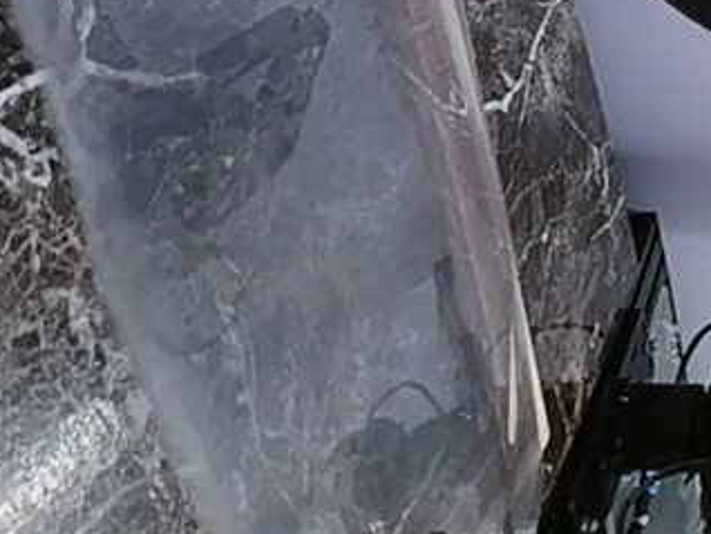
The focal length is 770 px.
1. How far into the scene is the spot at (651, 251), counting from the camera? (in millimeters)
627 mm
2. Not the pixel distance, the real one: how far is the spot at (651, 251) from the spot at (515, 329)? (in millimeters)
291 mm
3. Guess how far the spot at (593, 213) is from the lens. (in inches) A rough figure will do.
20 in
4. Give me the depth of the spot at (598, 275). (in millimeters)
511 mm
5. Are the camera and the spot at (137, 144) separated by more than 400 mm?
no
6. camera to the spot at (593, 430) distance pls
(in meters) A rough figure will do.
0.48 m
